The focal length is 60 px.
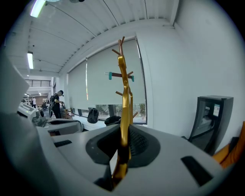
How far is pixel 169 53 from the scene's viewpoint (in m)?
0.74

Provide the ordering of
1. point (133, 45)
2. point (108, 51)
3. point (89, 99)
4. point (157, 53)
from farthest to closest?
point (89, 99) > point (108, 51) > point (133, 45) > point (157, 53)

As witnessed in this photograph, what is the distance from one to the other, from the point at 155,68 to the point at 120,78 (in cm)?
73.3

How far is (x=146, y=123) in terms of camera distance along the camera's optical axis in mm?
1272

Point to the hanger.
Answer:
(123, 100)

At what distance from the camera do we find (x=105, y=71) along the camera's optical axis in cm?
141.0

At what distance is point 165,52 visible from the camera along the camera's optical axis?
2.502ft

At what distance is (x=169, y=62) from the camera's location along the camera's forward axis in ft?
2.51

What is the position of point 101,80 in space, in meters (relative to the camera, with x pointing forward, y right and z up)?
(1.472, -0.611, 0.423)

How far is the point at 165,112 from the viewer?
854 mm

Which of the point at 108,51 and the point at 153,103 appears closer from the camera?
the point at 153,103

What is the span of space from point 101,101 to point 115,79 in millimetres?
699

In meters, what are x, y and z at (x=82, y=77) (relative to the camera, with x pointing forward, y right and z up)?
(1.774, -1.512, 0.679)

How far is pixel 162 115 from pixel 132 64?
1.19 m

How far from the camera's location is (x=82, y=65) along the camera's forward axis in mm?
1751

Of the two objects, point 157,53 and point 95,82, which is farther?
point 95,82

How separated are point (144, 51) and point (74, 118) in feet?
10.56

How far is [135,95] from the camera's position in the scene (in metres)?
1.21
